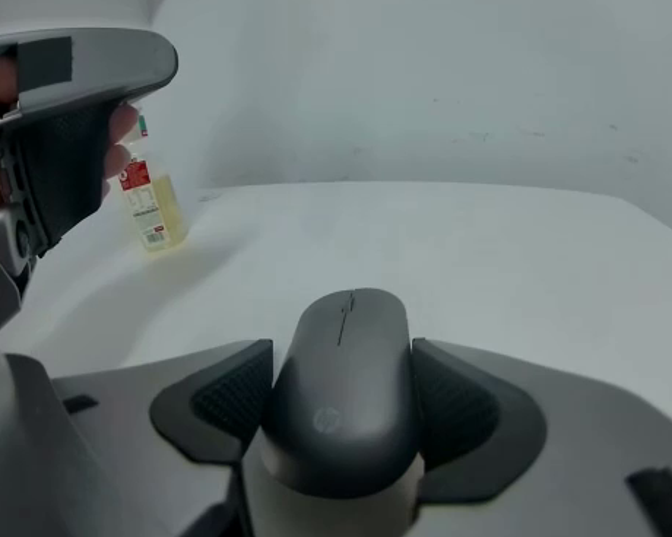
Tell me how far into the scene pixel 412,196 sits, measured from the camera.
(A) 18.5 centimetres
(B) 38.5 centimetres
(B)
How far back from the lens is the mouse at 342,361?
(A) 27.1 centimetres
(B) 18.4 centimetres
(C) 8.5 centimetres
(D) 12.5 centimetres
(C)
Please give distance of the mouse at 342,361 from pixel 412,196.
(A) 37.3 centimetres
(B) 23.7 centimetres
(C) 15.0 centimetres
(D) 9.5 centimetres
(A)
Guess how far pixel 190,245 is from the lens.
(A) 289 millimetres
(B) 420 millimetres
(A)
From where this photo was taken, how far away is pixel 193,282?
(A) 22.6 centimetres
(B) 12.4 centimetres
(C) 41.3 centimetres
(A)
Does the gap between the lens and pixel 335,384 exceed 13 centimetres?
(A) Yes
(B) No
(B)
